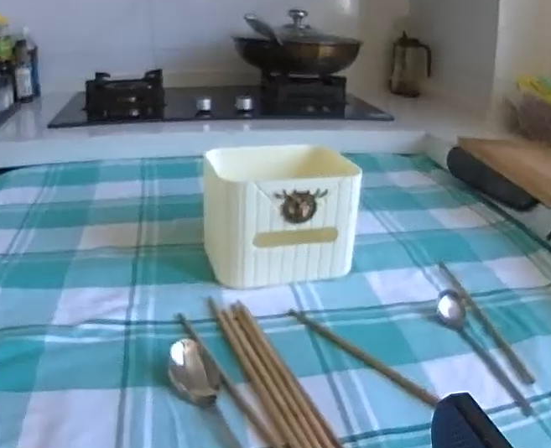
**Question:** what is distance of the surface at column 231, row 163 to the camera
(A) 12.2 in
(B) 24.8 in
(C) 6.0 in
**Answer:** (B)

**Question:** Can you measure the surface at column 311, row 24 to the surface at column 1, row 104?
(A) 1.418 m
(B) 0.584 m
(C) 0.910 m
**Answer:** (C)

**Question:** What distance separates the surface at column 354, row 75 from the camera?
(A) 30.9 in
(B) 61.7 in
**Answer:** (B)

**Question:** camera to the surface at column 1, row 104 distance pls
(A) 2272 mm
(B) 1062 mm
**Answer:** (B)

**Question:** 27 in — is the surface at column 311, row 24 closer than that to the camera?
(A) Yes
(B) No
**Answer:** (B)

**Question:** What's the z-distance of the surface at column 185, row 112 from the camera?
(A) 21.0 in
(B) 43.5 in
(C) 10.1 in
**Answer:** (B)

